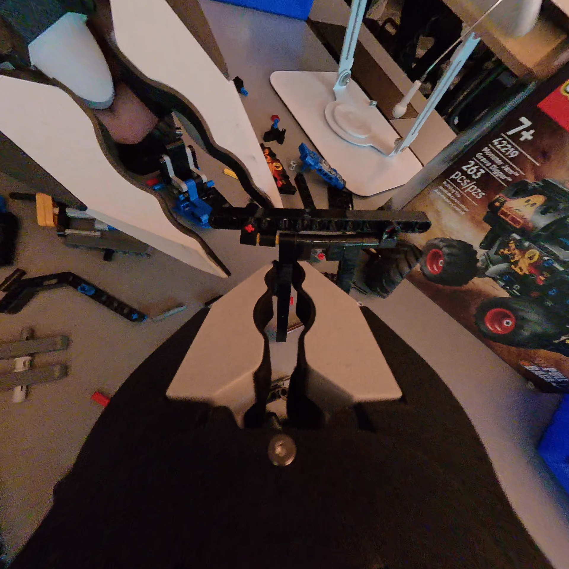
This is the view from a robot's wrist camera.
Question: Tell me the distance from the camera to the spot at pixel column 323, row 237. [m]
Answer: 0.113

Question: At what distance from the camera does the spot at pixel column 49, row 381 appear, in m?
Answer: 0.142

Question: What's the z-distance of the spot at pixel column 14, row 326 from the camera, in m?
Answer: 0.147

